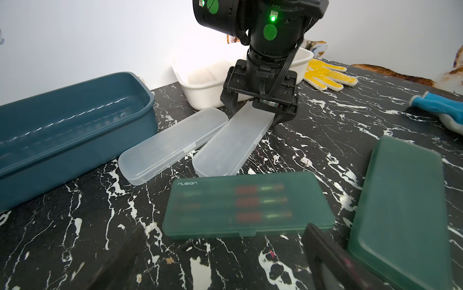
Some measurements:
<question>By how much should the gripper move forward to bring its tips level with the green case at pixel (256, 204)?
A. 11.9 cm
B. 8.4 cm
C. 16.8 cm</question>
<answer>B.</answer>
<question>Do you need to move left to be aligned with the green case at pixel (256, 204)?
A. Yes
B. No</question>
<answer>B.</answer>
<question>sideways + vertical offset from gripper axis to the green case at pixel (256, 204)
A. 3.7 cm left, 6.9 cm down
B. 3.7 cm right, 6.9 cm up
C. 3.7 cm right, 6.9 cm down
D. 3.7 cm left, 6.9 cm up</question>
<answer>C.</answer>
